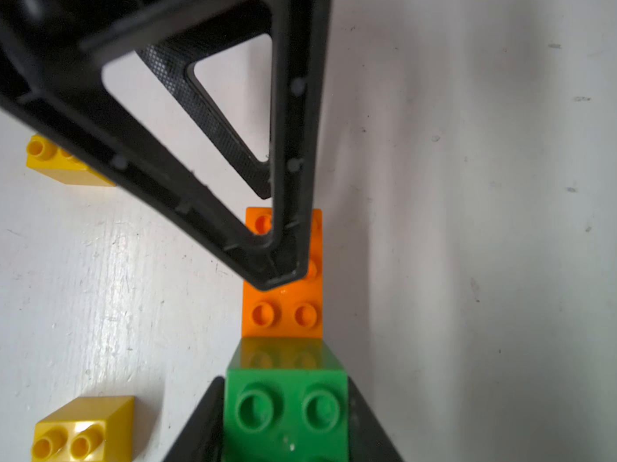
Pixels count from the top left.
Query: If the orange brick at pixel (281,312) and the green brick at pixel (284,449) swapped places, would the orange brick at pixel (281,312) end up closer to the camera than it is now?
Result: Yes.
Query: With the picture turned half a revolution, where would the yellow brick at pixel (82,438) lie relative to the gripper, left or right?
Result: Right.
Query: If the image were flipped top-to-bottom, would the yellow brick at pixel (82,438) lie to the left or right of the orange brick at pixel (281,312)?
Result: Left.
